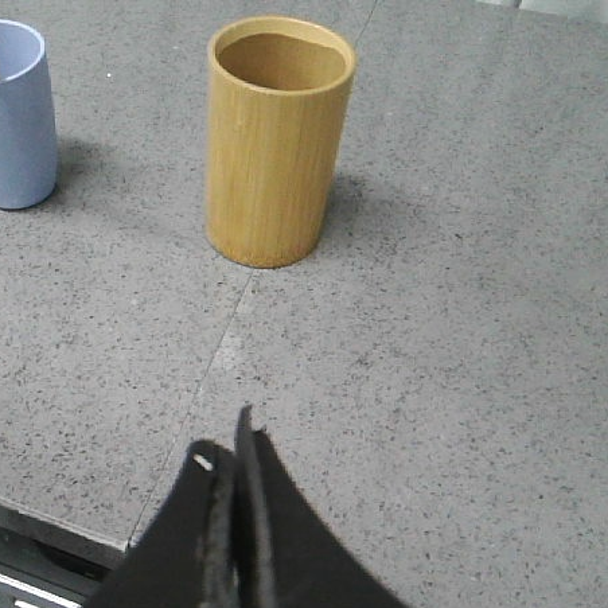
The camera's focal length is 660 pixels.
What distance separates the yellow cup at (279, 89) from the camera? 0.414 meters.
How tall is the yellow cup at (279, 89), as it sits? 0.132 meters.
